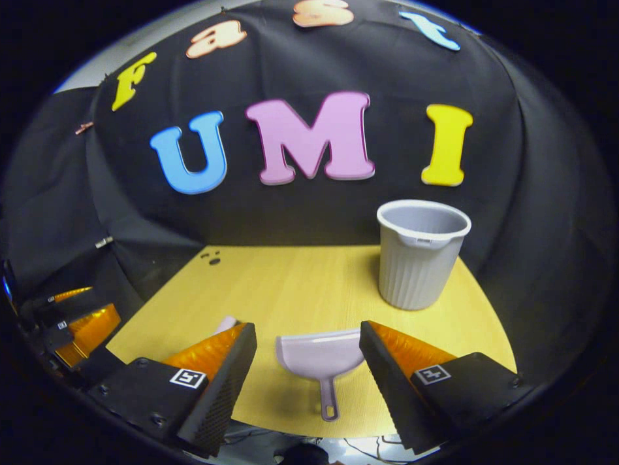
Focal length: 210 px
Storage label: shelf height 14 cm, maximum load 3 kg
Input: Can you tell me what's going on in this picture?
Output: A wide-angle view shows gripper fingers over a light wooden table with a dustpan and a grey bin, in front of a black cloth backdrop with colourful letters.
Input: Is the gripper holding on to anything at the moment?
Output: No, it doesn't appear to be
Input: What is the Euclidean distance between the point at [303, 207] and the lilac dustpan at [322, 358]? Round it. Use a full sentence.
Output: The point at [303, 207] and the lilac dustpan at [322, 358] sit about 0.47 m from each other.
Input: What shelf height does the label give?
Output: The label gives a shelf height of 14 cm.
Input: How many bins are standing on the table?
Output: There is one bin on the table.
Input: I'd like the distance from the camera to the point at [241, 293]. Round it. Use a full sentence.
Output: The point at [241, 293] appears at a camera distance of 0.58 m.
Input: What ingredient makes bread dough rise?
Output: Yeast
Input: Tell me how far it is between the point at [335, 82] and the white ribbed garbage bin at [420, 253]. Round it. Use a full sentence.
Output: Going straight from the point at [335, 82] to the white ribbed garbage bin at [420, 253] covers 0.48 m.
